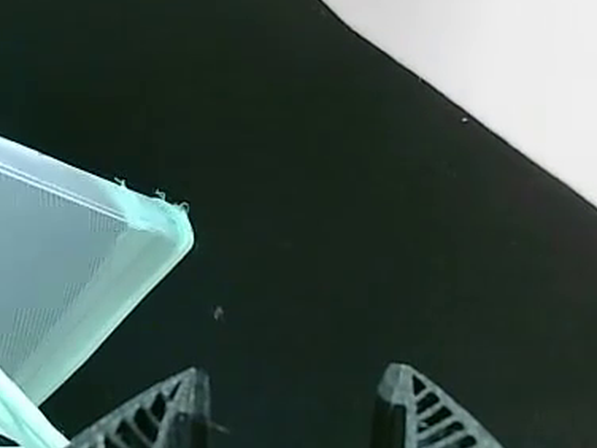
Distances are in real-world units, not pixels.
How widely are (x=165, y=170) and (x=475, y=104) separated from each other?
20.9 cm

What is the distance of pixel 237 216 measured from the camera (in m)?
0.426

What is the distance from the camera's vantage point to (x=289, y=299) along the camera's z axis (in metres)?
0.405

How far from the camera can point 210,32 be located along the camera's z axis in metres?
0.497

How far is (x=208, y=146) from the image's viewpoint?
17.66 inches

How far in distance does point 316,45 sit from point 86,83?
15.9cm

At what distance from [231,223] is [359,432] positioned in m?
0.140

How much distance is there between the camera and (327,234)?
0.431 metres

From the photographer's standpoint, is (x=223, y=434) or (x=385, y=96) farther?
(x=385, y=96)

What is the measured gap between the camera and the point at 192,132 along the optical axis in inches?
17.80

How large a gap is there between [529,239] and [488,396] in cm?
10.9

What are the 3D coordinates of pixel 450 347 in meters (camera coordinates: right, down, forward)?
(0.084, 0.069, 0.408)

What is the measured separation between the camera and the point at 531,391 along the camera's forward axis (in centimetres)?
40.3

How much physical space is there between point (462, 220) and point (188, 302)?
17.9 cm

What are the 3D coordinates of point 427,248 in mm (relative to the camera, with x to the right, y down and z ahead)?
(77, 15, 440)

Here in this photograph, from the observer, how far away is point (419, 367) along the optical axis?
1.307 ft

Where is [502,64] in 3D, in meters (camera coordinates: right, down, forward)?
(0.123, -0.097, 0.461)

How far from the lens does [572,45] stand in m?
0.422

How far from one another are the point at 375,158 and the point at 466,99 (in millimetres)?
78

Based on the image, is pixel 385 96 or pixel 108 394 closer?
pixel 108 394
